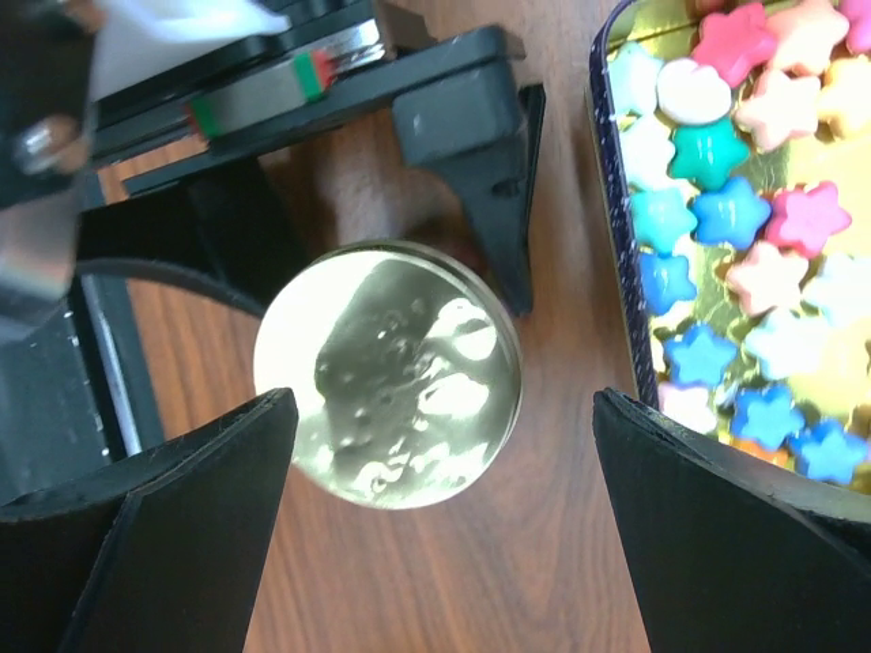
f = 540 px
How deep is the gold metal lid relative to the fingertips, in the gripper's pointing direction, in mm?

15

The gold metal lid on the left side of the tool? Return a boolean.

True

